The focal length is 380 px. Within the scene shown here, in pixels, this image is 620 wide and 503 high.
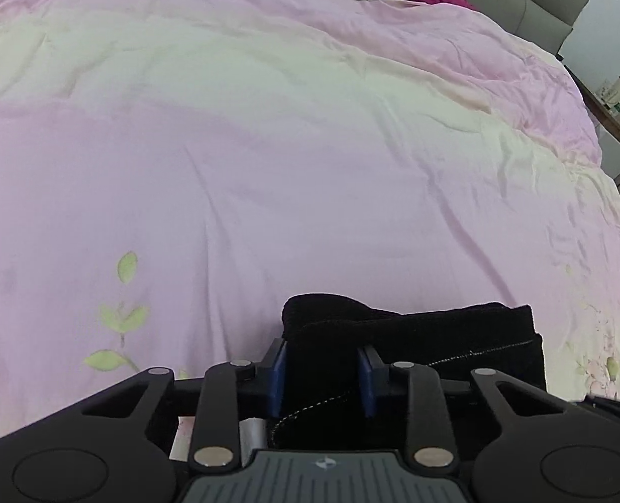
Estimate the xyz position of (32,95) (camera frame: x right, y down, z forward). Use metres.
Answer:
(-0.282, -0.158, 0.276)

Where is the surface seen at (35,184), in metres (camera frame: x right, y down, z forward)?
(-0.219, -0.054, 0.236)

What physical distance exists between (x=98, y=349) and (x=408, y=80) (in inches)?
22.66

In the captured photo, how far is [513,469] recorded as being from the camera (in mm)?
50

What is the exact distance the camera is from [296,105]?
416mm

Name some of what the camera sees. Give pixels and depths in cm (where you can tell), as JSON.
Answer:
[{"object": "pink bed", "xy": [273, 149], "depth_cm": 36.0}, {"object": "black pants", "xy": [449, 340]}]

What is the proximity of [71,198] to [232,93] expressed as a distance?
0.714ft

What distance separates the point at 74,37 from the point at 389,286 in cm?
47.8

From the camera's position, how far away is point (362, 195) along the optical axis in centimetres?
37.6

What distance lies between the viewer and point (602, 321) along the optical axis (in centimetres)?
45.6

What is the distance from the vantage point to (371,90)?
49.8 cm

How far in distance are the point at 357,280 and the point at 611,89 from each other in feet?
5.890

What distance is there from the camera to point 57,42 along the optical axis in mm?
327

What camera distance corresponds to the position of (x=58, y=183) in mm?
246

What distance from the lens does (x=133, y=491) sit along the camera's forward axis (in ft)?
0.155

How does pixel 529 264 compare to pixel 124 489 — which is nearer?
pixel 124 489

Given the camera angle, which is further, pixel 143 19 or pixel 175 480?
pixel 143 19

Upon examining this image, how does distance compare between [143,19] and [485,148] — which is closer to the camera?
[143,19]
